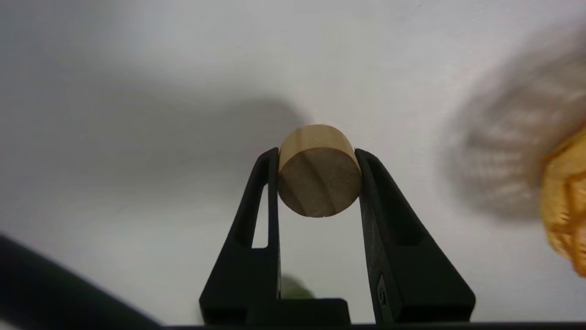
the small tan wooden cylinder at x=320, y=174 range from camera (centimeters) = 11.1
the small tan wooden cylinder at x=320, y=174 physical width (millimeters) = 30
